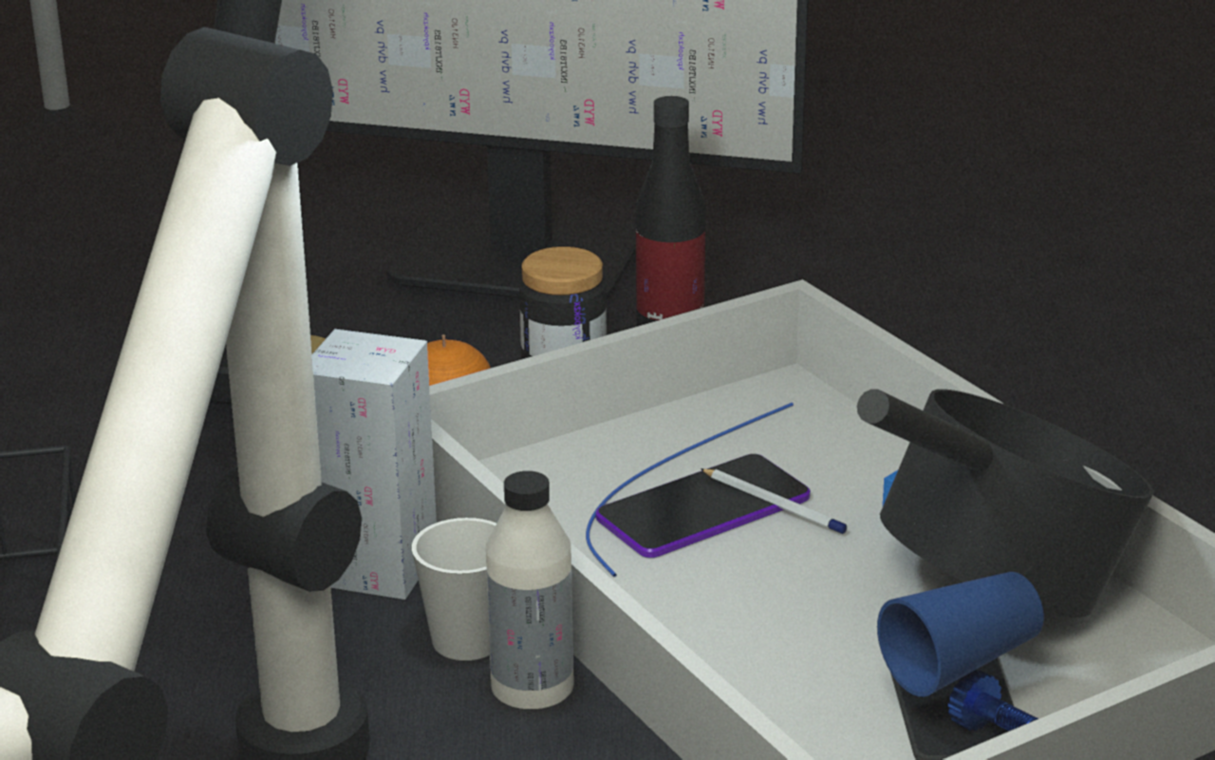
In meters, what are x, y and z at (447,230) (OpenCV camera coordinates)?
(-0.157, -0.147, 2.169)

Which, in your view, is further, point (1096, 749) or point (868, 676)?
point (868, 676)

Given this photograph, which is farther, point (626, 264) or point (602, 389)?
point (626, 264)

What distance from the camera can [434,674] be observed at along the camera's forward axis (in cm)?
153.0

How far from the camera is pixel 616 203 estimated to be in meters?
2.248

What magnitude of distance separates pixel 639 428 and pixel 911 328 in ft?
1.020

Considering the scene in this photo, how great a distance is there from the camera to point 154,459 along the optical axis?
1.102 m

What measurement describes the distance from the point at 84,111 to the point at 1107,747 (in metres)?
1.525

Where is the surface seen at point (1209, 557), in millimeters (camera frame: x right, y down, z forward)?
(418, 123, 1533)

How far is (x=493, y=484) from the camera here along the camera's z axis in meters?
1.610

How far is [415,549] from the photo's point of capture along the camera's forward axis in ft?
5.003

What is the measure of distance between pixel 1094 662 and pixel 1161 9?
4.763 feet

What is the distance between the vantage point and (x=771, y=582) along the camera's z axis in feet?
5.325

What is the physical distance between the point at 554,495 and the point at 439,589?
242 millimetres

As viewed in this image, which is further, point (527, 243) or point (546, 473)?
point (527, 243)

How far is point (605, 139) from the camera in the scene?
2.047 metres

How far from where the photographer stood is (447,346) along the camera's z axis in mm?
1810
